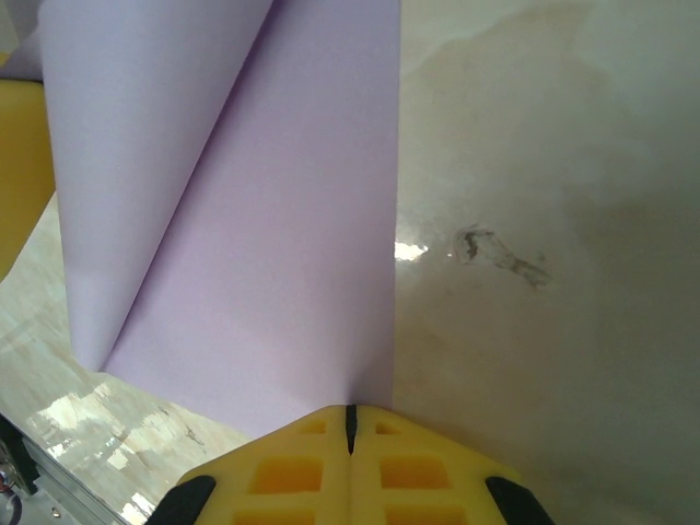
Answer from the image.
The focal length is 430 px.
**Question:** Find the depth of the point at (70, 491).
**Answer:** The depth is 11.5 in.

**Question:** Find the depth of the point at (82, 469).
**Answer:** The depth is 9.8 in.

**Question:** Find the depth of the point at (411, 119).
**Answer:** The depth is 2.4 in.

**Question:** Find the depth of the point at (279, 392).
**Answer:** The depth is 4.1 in.

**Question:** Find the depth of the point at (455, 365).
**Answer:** The depth is 2.9 in.

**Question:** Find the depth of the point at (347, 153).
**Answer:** The depth is 2.7 in.

